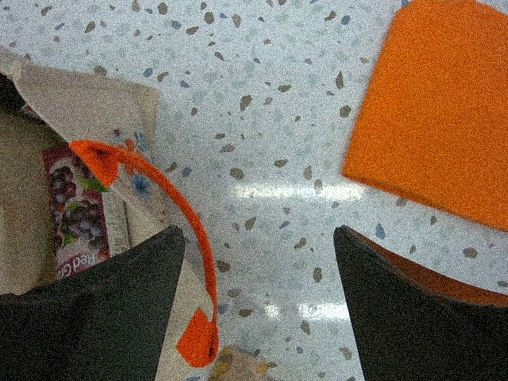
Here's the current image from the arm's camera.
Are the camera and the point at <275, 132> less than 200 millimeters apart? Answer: No.
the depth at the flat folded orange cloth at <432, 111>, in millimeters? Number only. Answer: 404
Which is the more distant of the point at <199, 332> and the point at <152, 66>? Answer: point at <152, 66>
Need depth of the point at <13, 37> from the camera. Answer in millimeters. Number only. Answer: 461
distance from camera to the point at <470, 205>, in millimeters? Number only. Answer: 392
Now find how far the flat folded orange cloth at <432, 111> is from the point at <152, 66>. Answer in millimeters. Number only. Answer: 394
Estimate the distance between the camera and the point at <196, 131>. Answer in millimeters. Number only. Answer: 442
